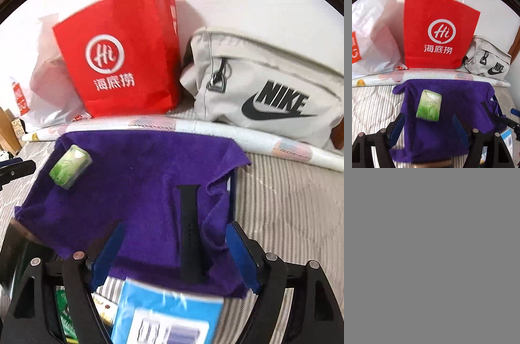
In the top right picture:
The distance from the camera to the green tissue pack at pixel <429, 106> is 195 mm.
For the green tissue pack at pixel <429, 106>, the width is 54 mm.
